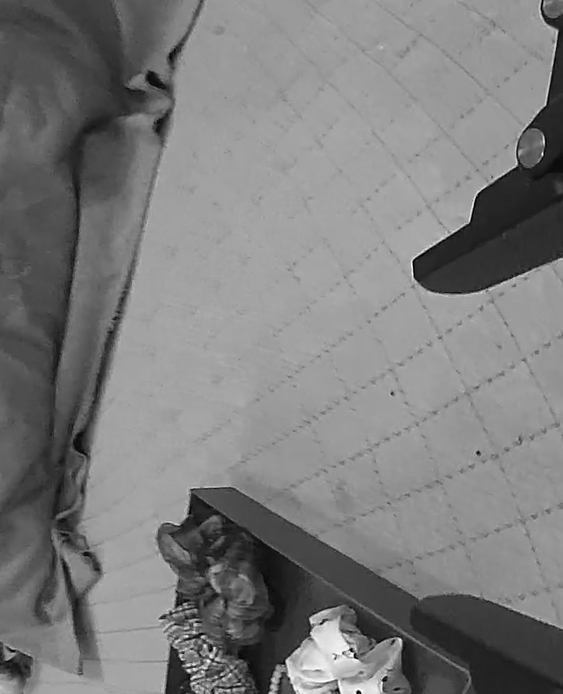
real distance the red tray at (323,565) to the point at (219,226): 27.2 cm
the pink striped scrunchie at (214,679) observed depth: 30.7 cm
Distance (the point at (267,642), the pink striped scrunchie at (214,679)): 4.5 cm
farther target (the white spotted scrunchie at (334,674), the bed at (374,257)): The bed
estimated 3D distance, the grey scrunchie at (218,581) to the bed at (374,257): 20.7 cm
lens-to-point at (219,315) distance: 41.7 cm
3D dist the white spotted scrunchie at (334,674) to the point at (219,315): 27.1 cm
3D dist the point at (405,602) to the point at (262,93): 37.5 cm
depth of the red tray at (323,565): 27.8 cm
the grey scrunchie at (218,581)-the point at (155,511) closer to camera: The grey scrunchie at (218,581)
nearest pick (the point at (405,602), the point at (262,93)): The point at (405,602)
